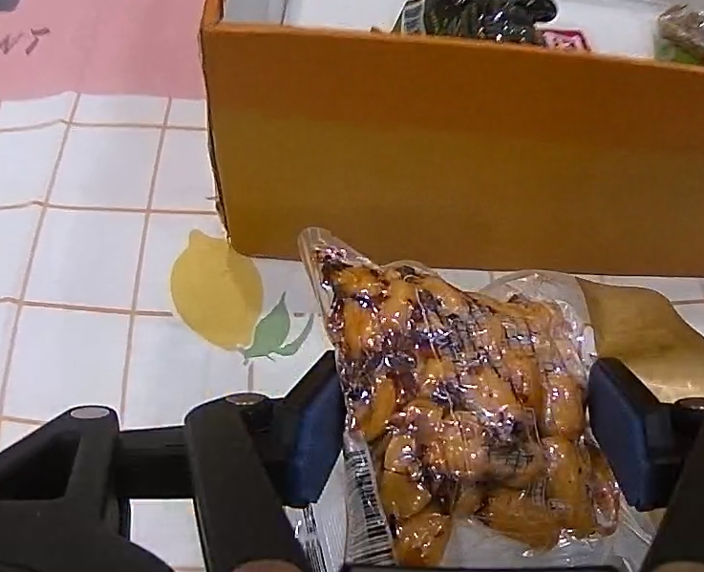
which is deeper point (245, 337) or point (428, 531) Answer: Point (245, 337).
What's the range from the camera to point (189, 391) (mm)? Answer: 257 millimetres.
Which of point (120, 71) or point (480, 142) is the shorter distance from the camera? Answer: Point (480, 142).
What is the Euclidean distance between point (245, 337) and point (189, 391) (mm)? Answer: 31 millimetres.
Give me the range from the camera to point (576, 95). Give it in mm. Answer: 203 millimetres.
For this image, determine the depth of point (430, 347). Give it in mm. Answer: 140 millimetres.
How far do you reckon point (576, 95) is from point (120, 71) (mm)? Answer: 241 millimetres.
